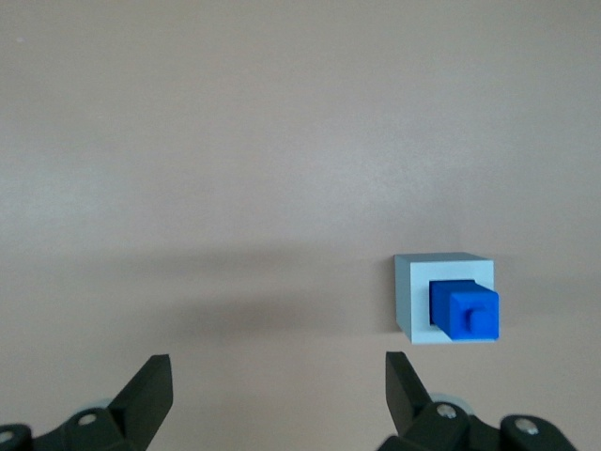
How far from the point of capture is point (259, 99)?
467 mm

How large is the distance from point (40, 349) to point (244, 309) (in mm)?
288

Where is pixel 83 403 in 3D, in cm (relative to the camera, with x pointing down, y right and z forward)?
(24.5, -30.5, 49.4)

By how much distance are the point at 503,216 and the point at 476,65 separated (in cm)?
19.7

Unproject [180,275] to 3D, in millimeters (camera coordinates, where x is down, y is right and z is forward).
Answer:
(66, -165, 482)

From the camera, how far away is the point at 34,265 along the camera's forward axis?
0.486 m

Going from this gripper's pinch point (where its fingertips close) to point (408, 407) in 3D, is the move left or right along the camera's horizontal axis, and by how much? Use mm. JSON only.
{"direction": "right", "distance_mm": 40}

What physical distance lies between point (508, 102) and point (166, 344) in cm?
55.0

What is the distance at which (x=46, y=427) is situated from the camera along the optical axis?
495 mm

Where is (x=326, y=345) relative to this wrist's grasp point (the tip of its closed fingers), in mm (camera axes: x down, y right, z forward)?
(106, 39, 327)

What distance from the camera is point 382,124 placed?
46.6cm

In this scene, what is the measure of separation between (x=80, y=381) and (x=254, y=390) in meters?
0.240

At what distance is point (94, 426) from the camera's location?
94 millimetres

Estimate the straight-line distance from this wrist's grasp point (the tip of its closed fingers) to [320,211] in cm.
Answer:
32.8

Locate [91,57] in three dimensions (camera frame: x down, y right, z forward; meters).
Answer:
(-0.220, -0.279, 0.469)

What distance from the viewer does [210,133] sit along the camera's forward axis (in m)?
0.471

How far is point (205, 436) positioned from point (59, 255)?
316 mm

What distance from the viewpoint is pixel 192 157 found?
0.473 metres

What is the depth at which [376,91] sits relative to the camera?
1.520ft

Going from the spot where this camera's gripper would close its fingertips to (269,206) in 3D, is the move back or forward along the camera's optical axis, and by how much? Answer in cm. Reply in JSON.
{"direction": "forward", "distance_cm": 32.0}

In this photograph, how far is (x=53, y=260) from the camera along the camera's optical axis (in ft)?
1.590

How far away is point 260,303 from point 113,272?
20.3cm

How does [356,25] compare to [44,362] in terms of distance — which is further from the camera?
[44,362]
